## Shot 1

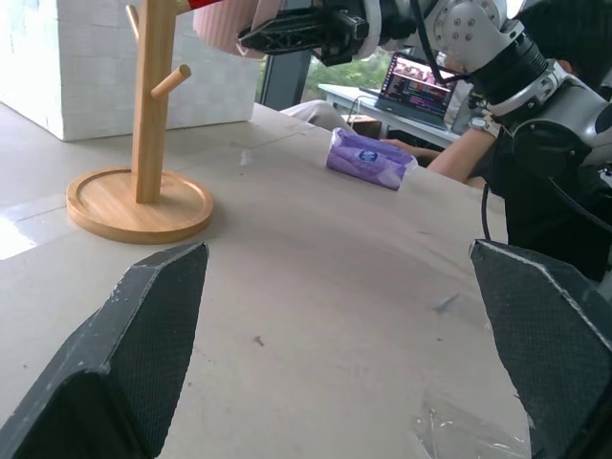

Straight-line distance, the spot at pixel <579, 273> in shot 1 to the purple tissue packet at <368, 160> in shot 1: 0.508 m.
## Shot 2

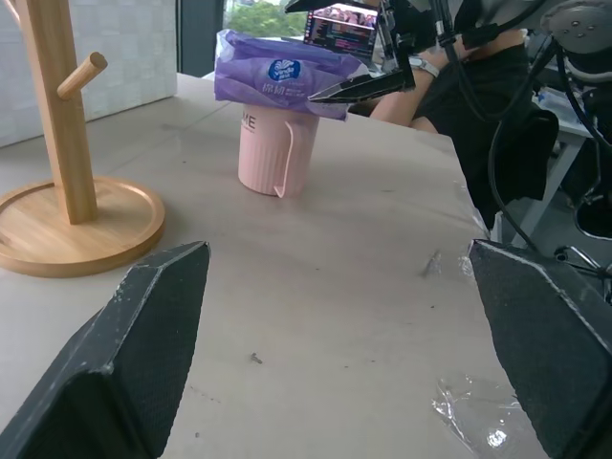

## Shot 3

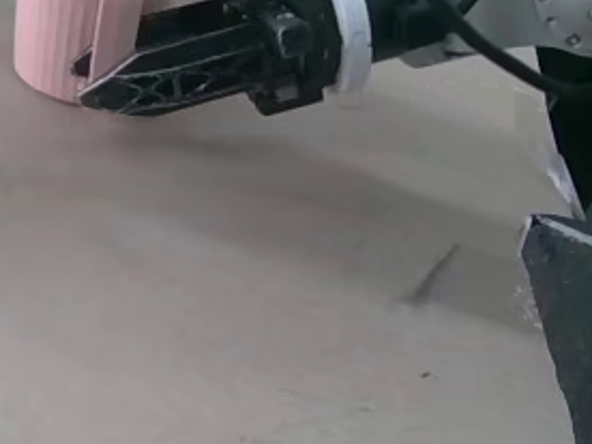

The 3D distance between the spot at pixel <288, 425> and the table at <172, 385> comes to 0.038 m.
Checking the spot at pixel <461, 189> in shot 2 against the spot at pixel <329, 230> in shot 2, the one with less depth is the spot at pixel <329, 230> in shot 2.
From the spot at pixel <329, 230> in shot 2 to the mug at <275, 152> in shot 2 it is 0.091 m.
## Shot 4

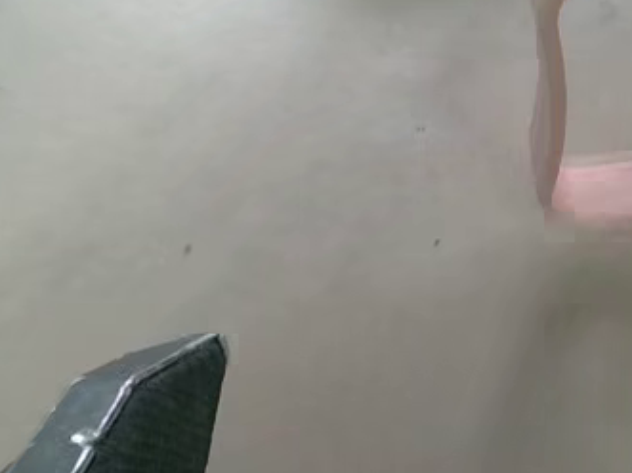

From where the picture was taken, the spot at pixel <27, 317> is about 0.200 m away.
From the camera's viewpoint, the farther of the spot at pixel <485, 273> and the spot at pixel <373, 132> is the spot at pixel <373, 132>.
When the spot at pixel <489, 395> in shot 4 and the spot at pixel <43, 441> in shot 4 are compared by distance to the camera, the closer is the spot at pixel <43, 441> in shot 4.
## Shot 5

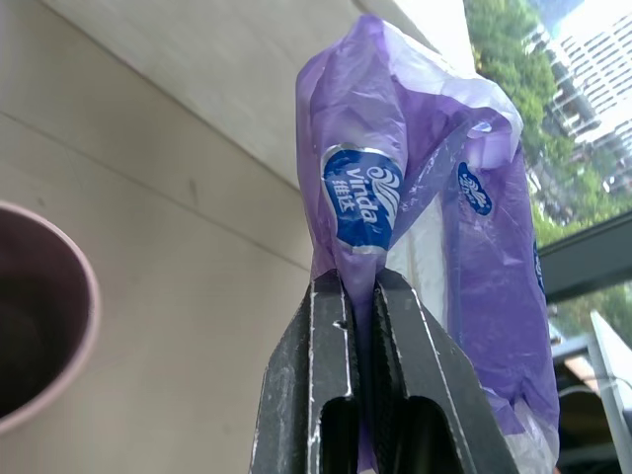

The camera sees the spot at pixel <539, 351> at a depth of 0.133 m.
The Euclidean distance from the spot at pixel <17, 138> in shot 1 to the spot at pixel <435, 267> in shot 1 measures 0.487 m.
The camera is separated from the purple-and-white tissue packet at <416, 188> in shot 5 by 0.121 m.
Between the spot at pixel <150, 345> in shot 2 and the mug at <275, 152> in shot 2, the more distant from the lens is the mug at <275, 152> in shot 2.
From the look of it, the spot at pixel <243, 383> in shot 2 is 0.213 m from the camera.
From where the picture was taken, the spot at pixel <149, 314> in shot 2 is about 0.067 m away.
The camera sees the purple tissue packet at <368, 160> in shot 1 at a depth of 0.563 m.
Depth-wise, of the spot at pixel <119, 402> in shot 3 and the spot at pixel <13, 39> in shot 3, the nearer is the spot at pixel <119, 402> in shot 3.
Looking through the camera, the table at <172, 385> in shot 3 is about 0.268 m away.
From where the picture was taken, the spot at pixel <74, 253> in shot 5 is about 0.149 m away.
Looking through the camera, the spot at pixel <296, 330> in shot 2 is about 0.252 m away.
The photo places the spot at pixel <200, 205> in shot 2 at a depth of 0.362 m.
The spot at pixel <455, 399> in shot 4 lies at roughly 0.158 m from the camera.
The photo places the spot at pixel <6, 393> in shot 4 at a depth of 0.188 m.
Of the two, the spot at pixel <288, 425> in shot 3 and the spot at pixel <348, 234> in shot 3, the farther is the spot at pixel <348, 234> in shot 3.
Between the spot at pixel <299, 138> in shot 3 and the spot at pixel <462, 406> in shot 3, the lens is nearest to the spot at pixel <462, 406> in shot 3.
